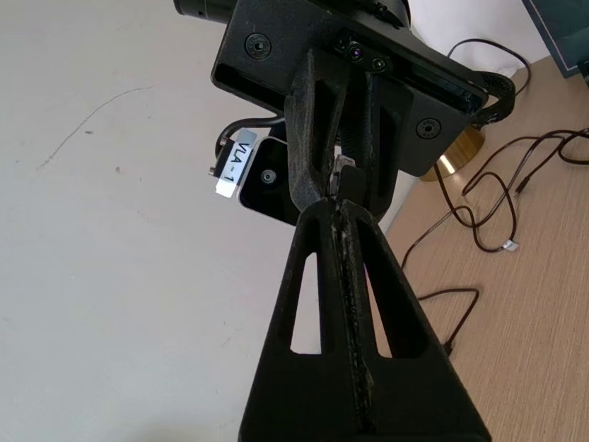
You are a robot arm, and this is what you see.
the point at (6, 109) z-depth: 43.1cm
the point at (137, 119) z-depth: 51.0cm
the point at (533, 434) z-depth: 33.3cm
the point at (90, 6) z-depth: 50.4cm
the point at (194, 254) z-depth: 51.3cm
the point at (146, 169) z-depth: 50.1cm
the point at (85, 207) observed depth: 45.3cm
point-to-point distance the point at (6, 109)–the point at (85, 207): 11.3cm
